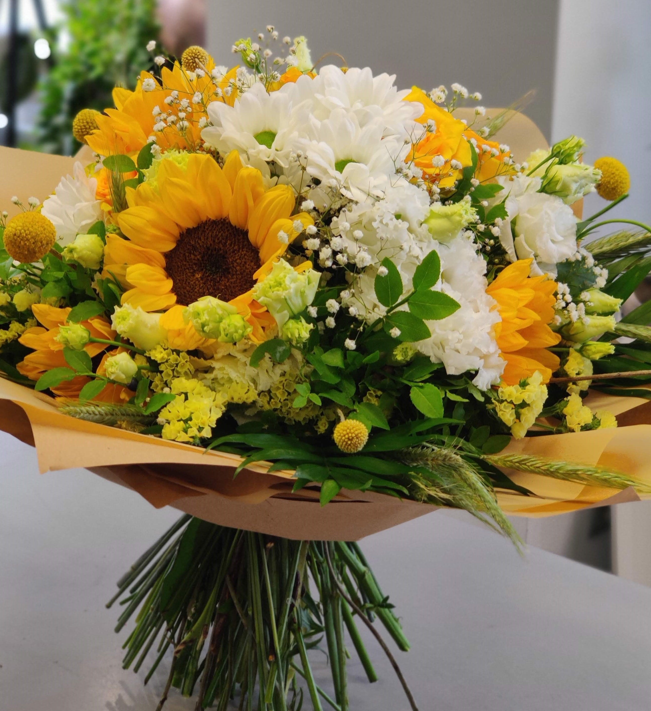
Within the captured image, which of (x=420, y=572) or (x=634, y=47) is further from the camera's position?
(x=634, y=47)

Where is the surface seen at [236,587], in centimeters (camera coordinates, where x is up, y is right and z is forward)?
(-21, -8, 73)

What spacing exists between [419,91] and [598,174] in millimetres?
163

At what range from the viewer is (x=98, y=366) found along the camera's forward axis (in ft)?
2.01

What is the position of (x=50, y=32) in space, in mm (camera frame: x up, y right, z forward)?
(1736, -1479, 4475)

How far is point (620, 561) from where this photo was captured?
159 centimetres

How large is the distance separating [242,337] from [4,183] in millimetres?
408

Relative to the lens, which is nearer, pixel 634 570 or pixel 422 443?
pixel 422 443

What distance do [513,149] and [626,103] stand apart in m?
1.10

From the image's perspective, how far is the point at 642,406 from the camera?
2.40 feet

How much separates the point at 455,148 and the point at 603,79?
1.21 meters

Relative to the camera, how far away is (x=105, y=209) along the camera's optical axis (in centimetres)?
63

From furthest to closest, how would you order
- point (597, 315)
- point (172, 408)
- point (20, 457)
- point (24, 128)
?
point (24, 128)
point (20, 457)
point (597, 315)
point (172, 408)

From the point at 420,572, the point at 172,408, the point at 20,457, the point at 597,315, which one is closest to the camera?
the point at 172,408

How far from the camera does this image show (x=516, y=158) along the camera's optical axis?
84cm

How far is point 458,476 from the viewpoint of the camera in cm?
53

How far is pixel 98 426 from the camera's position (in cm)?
53

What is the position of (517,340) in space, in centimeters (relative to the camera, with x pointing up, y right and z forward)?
(1, 14, 61)

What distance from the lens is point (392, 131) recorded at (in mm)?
611

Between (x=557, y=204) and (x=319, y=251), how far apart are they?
0.20 m

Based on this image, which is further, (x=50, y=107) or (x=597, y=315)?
(x=50, y=107)

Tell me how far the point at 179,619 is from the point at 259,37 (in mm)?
513

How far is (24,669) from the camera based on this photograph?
2.50ft
